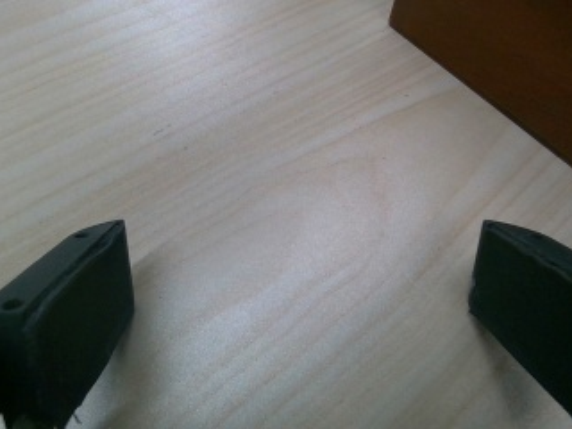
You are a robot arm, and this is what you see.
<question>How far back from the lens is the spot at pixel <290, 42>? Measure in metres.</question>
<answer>0.164</answer>
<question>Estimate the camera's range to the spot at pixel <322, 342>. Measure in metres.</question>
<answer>0.113</answer>
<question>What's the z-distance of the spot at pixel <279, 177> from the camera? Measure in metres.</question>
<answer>0.136</answer>
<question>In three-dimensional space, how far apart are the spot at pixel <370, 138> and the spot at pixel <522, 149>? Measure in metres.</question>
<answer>0.056</answer>
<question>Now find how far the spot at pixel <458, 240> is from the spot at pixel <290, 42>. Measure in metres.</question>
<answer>0.103</answer>
